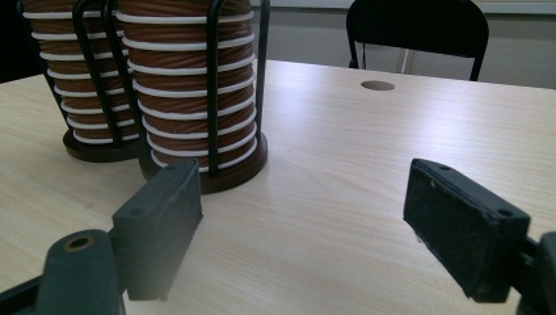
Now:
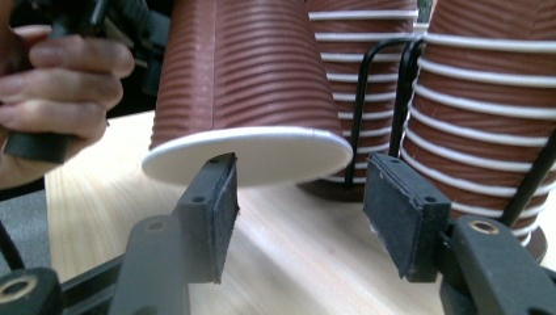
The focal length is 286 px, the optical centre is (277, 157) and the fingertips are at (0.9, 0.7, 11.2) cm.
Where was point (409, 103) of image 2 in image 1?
[128, 56]
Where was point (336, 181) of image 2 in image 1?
[96, 143]
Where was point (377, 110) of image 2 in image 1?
[110, 69]
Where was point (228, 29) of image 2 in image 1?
out of view
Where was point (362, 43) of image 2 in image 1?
[69, 2]
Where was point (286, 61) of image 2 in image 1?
out of view
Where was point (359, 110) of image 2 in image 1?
[94, 70]
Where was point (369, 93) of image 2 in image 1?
[98, 52]
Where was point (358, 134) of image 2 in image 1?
[105, 94]
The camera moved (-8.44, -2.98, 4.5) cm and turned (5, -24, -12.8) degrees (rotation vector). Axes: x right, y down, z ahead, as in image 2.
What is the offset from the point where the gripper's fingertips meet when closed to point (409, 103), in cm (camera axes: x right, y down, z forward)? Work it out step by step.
Match in image 1: (128, 56)
Lens distortion: small
With the camera's turn undone = (128, 56) rotated by (-5, 24, 12.8) degrees = (280, 78)
Parallax in x = 280 − 409 = -129 px
Pixels from centre = 280 − 277 = 3 px
Depth = (focal length × move right − pixels from centre × move ahead) / parallax = (286 × (-8.44) − 3 × 4.5) / (-129) = (-2413.84 − 13.5) / (-129) = -2427.34 / (-129) = 18.8 cm
Right of the camera = (x − centre x) × depth / focal length = (409 − 277) × 18.8 / 286 = 8.7 cm
Down from the camera = (y − centre y) × depth / focal length = (103 − 157) × 18.8 / 286 = -3.5 cm
From the fingertips = (right, down, depth) − fingertips = (8.7, -3.5, 18.8) − (0.9, 0.7, 11.2) = (7.8, -4.2, 7.6) cm
Would closing now pinch that exact spot? no
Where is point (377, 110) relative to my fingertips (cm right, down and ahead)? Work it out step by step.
Match in image 1: (110, 69)
Lens distortion: small
With the camera's turn undone = (110, 69) rotated by (-5, 24, 12.8) degrees = (264, 87)
Parallax in x = 264 − 377 = -113 px
Pixels from centre = 264 − 277 = -13 px
Depth = (focal length × move right − pixels from centre × move ahead) / parallax = (286 × (-8.44) − (-13) × 4.5) / (-113) = (-2413.84 − (-58.5)) / (-113) = -2355.34 / (-113) = 20.8 cm
Right of the camera = (x − centre x) × depth / focal length = (377 − 277) × 20.8 / 286 = 7.3 cm
Down from the camera = (y − centre y) × depth / focal length = (110 − 157) × 20.8 / 286 = -3.4 cm
From the fingertips = (right, down, depth) − fingertips = (7.3, -3.4, 20.8) − (0.9, 0.7, 11.2) = (6.4, -4.1, 9.6) cm
Would closing now pinch that exact spot? no
